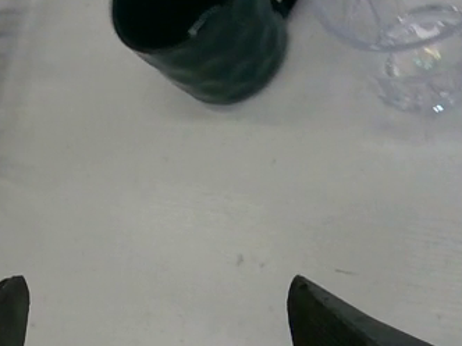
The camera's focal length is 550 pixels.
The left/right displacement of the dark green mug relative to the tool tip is 2.4 centimetres right.
